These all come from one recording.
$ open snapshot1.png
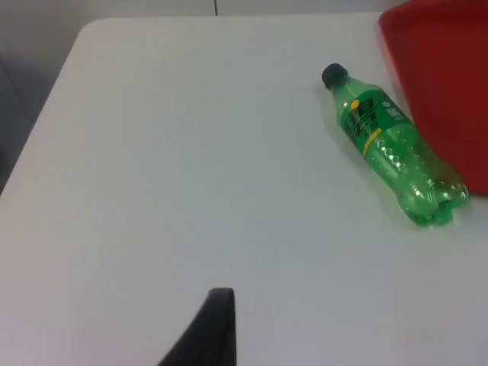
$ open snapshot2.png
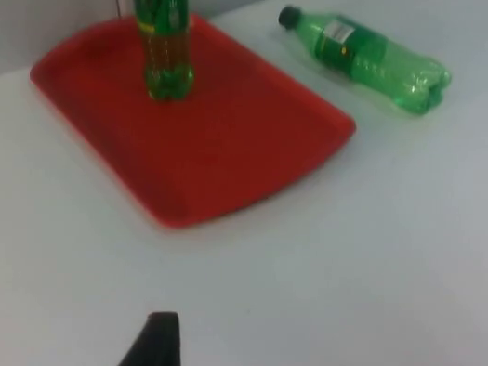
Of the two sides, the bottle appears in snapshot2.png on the right.
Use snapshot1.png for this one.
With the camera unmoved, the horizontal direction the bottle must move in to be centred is left.
